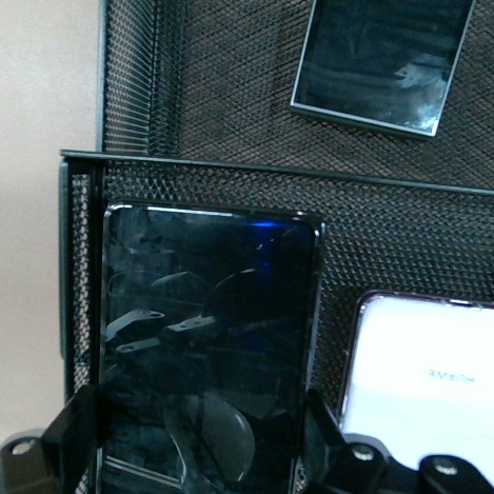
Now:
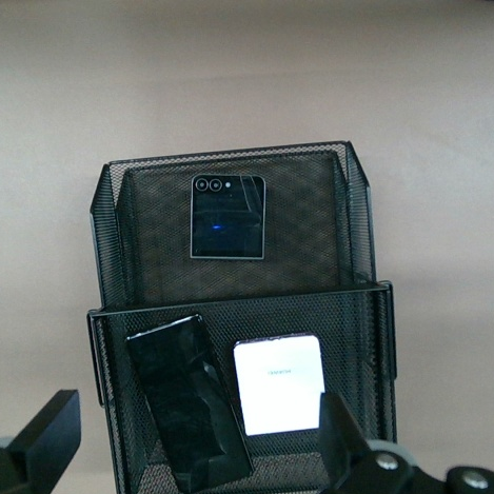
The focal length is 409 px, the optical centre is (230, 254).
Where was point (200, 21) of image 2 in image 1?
out of view
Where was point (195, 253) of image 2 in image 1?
[301, 98]
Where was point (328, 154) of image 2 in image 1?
out of view
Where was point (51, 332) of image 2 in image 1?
[14, 210]
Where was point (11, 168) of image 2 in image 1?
out of view
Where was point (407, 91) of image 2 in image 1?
out of view
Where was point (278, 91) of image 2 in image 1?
out of view
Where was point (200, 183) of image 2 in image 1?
out of view
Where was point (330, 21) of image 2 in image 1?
out of view
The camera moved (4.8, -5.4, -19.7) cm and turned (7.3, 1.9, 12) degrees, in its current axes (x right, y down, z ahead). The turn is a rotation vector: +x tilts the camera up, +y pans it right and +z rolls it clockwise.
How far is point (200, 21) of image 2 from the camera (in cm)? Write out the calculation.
Match in image 1: out of view, so can't triangulate
Depth ≈ 45.8 cm
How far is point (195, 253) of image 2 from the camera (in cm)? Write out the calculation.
Match in image 1: (301, 98)
Lens distortion: small
With the camera's turn undone = (301, 98) rotated by (-7.3, -1.9, -12) degrees = (257, 146)
Disparity in y = 146 - 253 = -107 px
Pixels from centre = 146 - 254 = -108 px
Depth = (focal length * move down - pixels from centre * move ahead) / disparity = (409 * (-5.4) - (-108) * (-19.7)) / (-107) = (-2208.6 - 2127.6) / (-107) = -4336.2 / (-107) = 40.5 cm
